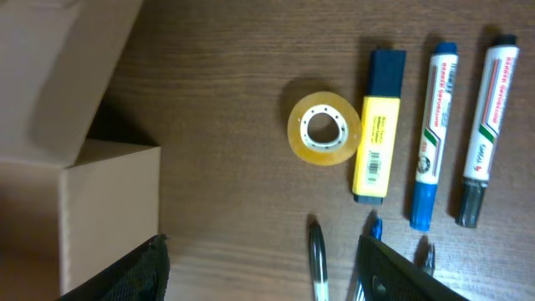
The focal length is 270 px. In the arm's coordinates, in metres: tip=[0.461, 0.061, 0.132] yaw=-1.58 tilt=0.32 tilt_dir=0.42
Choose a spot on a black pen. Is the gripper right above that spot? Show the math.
Black pen: pixel (316, 245)
Where the gripper would land: (288, 168)
Error right in the image: about 0.026 m
Error up in the image: about -0.064 m
Image right, in the arm's axes = (cos(yaw), sin(yaw)) = (cos(-1.58), sin(-1.58)) = (-0.009, -1.000)
Image up, in the arm's axes = (-sin(yaw), cos(yaw)) = (1.000, -0.009)
Move = error right * image right + error up * image up = 0.026 * (-0.009, -1.000) + (-0.064) * (1.000, -0.009) = (-0.064, -0.025) m
New position = tip + move = (0.461, 0.061) + (-0.064, -0.025) = (0.397, 0.036) m
Distance to move = sqrt((-0.064)^2 + (-0.025)^2) = 0.069 m
Lined up (within 0.02 m)? 0.069 >= 0.02, so no
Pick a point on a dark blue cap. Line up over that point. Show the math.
Dark blue cap: pixel (424, 189)
Where the gripper would land: (288, 168)
Error right in the image: about 0.104 m
Error up in the image: about -0.009 m
Image right, in the arm's axes = (cos(yaw), sin(yaw)) = (cos(-1.58), sin(-1.58)) = (-0.009, -1.000)
Image up, in the arm's axes = (-sin(yaw), cos(yaw)) = (1.000, -0.009)
Move = error right * image right + error up * image up = 0.104 * (-0.009, -1.000) + (-0.009) * (1.000, -0.009) = (-0.010, -0.104) m
New position = tip + move = (0.461, 0.061) + (-0.010, -0.104) = (0.451, -0.043) m
Distance to move = sqrt((-0.010)^2 + (-0.104)^2) = 0.104 m
Lined up before moving (within 0.02 m)? 0.104 >= 0.02, so no
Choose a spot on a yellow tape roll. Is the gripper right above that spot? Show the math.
Yellow tape roll: pixel (331, 153)
Where the gripper would land: (288, 168)
Error right in the image: about 0.034 m
Error up in the image: about 0.017 m
Image right, in the arm's axes = (cos(yaw), sin(yaw)) = (cos(-1.58), sin(-1.58)) = (-0.009, -1.000)
Image up, in the arm's axes = (-sin(yaw), cos(yaw)) = (1.000, -0.009)
Move = error right * image right + error up * image up = 0.034 * (-0.009, -1.000) + 0.017 * (1.000, -0.009) = (0.017, -0.034) m
New position = tip + move = (0.461, 0.061) + (0.017, -0.034) = (0.478, 0.027) m
Distance to move = sqrt(0.017^2 + (-0.034)^2) = 0.038 m
Lined up (within 0.02 m)? 0.038 >= 0.02, so no
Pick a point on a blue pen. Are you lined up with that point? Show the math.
Blue pen: pixel (443, 66)
Where the gripper would land: (288, 168)
Error right in the image: about 0.109 m
Error up in the image: about 0.081 m
Image right, in the arm's axes = (cos(yaw), sin(yaw)) = (cos(-1.58), sin(-1.58)) = (-0.009, -1.000)
Image up, in the arm's axes = (-sin(yaw), cos(yaw)) = (1.000, -0.009)
Move = error right * image right + error up * image up = 0.109 * (-0.009, -1.000) + 0.081 * (1.000, -0.009) = (0.080, -0.110) m
New position = tip + move = (0.461, 0.061) + (0.080, -0.110) = (0.541, -0.049) m
Distance to move = sqrt(0.080^2 + (-0.110)^2) = 0.136 m
Lined up (within 0.02 m)? 0.136 >= 0.02, so no
